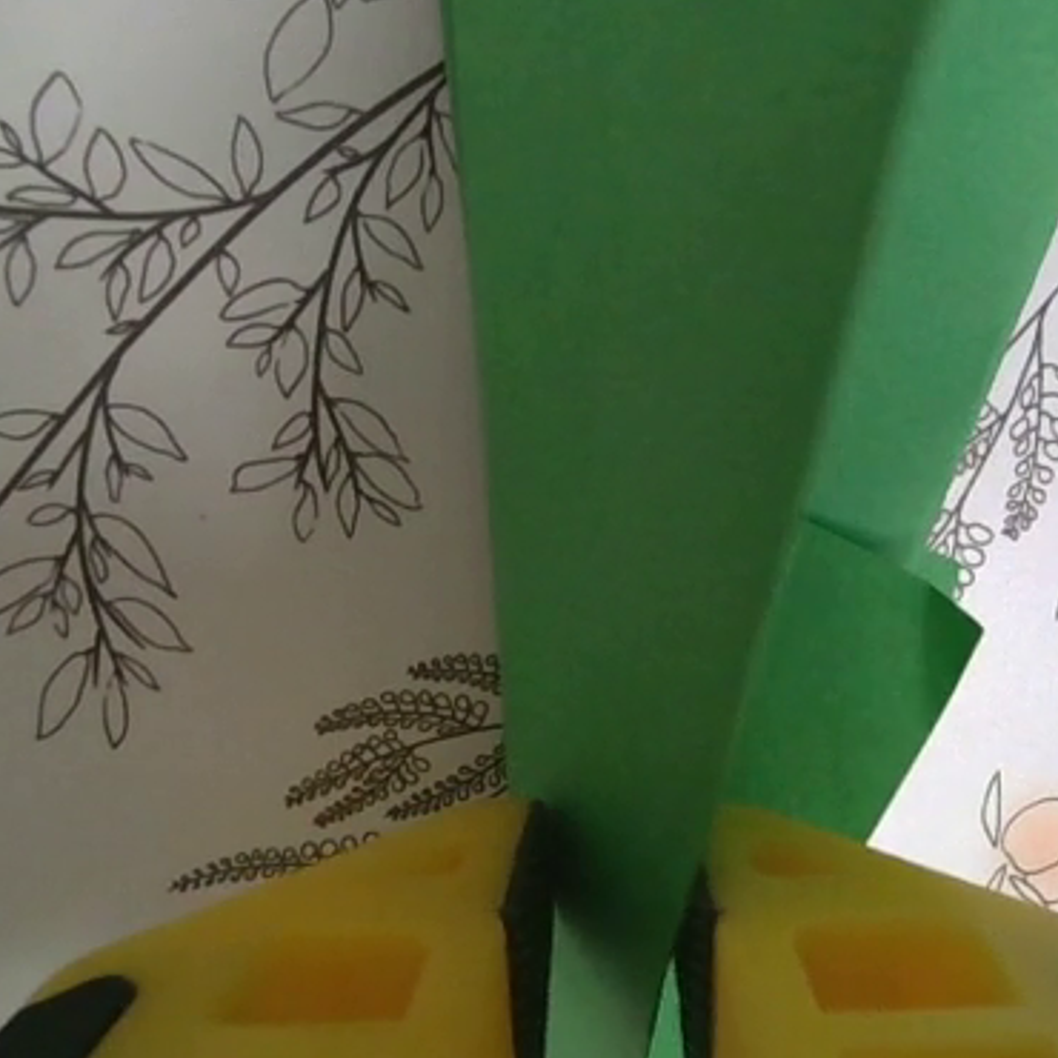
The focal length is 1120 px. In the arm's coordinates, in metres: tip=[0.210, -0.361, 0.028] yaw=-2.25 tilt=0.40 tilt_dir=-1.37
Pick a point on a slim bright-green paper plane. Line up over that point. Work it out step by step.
Slim bright-green paper plane: pixel (716, 607)
Going straight down, the gripper lands at: (611, 852)
Error right in the picture ≈ 0.004 m
Error up in the picture ≈ 0.025 m
Picture right, in the arm's axes = (cos(yaw), sin(yaw)) = (cos(-2.25), sin(-2.25)) = (-0.628, -0.778)
Picture up, in the arm's axes = (-sin(yaw), cos(yaw)) = (0.778, -0.628)
Move = error right · picture right + error up · picture up = 0.004 · (-0.628, -0.778) + 0.025 · (0.778, -0.628) = (0.017, -0.019) m
New position = tip + move = (0.210, -0.361) + (0.017, -0.019) = (0.227, -0.380) m
Distance to move = √(0.017² + (-0.019)²) = 0.025 m
Already lined up (within 0.02 m)? 0.025 ≥ 0.02, so no
